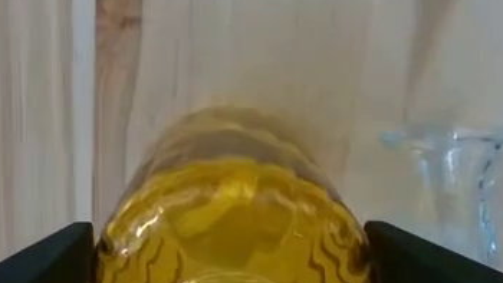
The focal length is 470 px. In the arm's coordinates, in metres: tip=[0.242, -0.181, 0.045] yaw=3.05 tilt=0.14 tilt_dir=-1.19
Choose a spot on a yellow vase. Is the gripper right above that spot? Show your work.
Yellow vase: pixel (223, 260)
Going straight down, the gripper lands at: (234, 244)
Error right in the picture ≈ -0.003 m
Error up in the picture ≈ 0.006 m, ignoring height (the point only appears below the landing spot because of the viewpoint)
Picture right, in the arm's axes = (cos(yaw), sin(yaw)) = (cos(3.05), sin(3.05)) = (-0.996, 0.091)
Picture up, in the arm's axes = (-sin(yaw), cos(yaw)) = (-0.091, -0.996)
Move = error right × picture right + error up × picture up = -0.003 × (-0.996, 0.091) + 0.006 × (-0.091, -0.996) = (0.002, -0.006) m
Target = tip + move = (0.242, -0.181) + (0.002, -0.006) = (0.244, -0.187) m
Distance to move = √(0.002² + (-0.006)²) = 0.006 m
Lined up (within 0.02 m)? 0.006 < 0.02, so yes
